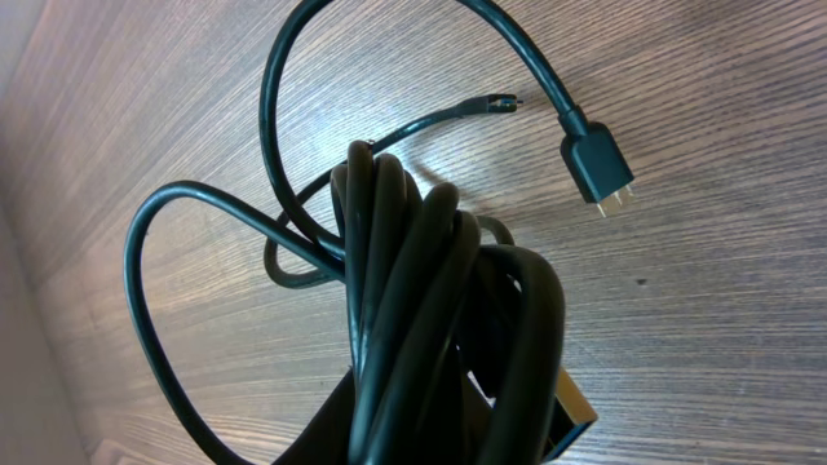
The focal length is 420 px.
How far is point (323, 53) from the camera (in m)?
0.26
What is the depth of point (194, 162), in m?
0.37
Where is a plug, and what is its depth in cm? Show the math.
Position in the image: (589, 150)
Opposite edges: (570, 172), (617, 148)
Apparent span = √((617 − 570)² + (172 − 148)²) = 53 px
True span ≈ 1.6 cm
Distance from the camera = focal length × true span ÷ apparent span = 420 × 1.6 ÷ 53 = 12.7 cm
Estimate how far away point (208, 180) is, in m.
0.36
